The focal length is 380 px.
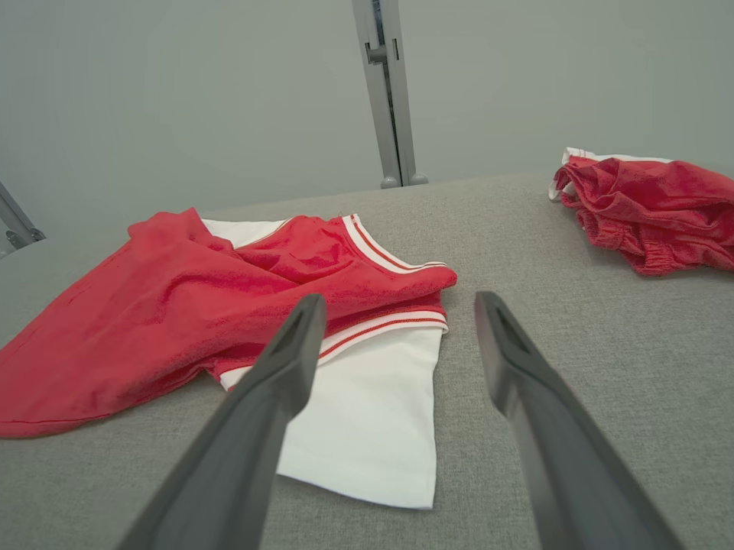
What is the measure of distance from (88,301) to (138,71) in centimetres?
60.7

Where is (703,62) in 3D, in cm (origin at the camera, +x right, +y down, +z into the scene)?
(61.2, -38.8, 62.7)

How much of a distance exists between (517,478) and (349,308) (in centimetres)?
14.1

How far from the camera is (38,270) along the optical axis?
0.49 metres

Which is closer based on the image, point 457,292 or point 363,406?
point 363,406

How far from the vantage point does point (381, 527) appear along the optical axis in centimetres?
19.3

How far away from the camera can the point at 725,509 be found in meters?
0.17

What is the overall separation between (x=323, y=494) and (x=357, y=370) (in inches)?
2.97

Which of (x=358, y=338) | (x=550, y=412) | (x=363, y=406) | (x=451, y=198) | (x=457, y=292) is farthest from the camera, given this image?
(x=451, y=198)

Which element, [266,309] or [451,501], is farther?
[266,309]

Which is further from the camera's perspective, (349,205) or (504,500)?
(349,205)

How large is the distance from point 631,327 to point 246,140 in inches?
31.66

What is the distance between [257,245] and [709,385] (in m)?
0.38

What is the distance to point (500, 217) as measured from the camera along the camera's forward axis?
37.8 cm

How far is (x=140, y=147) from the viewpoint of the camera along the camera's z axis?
0.86 m

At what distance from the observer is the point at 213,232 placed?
0.46 m

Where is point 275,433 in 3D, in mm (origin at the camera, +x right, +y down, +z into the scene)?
(-18, 31, 74)

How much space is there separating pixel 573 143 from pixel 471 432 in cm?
73.9

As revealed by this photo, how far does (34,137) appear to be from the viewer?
874mm

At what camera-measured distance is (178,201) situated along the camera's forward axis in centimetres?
94.1

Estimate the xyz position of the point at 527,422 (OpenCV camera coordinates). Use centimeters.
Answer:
(3.1, 2.8, 7.0)

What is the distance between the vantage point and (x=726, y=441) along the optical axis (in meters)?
0.18

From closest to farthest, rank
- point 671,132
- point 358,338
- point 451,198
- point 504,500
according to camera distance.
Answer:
point 504,500 → point 358,338 → point 451,198 → point 671,132
